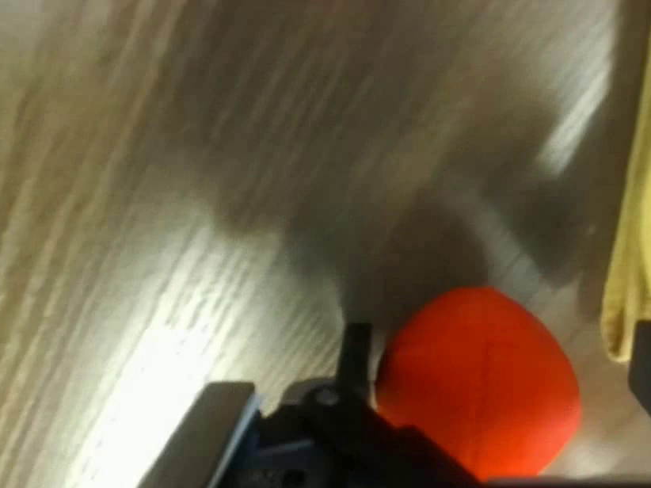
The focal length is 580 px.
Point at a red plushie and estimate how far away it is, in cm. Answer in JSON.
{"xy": [483, 381], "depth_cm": 13.8}
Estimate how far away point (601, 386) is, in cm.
20.9
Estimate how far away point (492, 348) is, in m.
0.141
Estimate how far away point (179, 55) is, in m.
0.107
